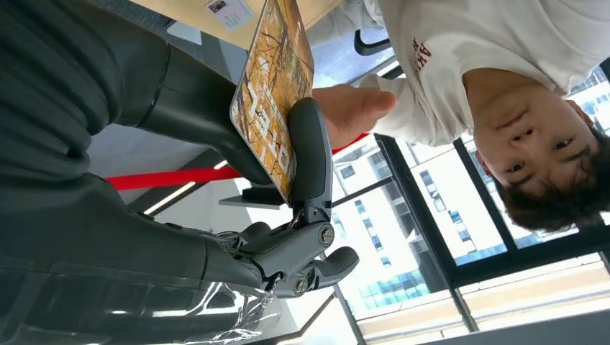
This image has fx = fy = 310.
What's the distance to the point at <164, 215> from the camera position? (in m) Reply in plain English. The point at <164, 215> is at a depth of 3.32 meters.
